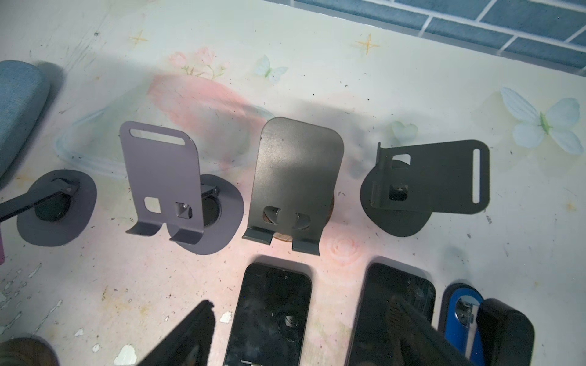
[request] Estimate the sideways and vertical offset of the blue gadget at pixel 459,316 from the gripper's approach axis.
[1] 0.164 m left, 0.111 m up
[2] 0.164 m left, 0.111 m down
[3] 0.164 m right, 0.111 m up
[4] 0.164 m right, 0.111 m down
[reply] [4] 0.164 m right, 0.111 m down
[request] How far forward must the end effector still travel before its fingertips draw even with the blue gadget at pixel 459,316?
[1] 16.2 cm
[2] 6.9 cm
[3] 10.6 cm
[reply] [2] 6.9 cm
